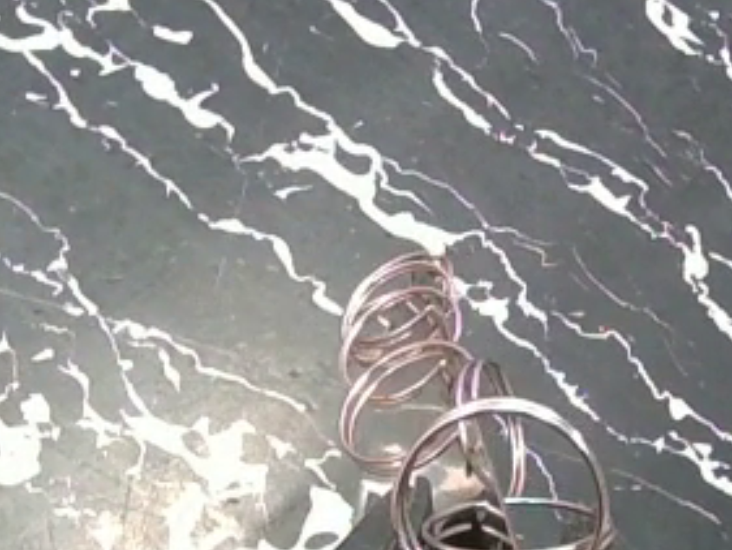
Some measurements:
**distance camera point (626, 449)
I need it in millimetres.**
Looks like 312 mm.

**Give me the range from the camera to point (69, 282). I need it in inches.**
11.7 in from the camera.

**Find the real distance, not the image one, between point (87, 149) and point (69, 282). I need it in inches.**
Somewhere around 1.7 in.

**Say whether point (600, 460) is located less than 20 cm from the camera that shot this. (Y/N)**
N

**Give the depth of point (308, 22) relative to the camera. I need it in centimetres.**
I'd say 35.6 cm.

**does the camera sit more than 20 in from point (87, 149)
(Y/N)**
N

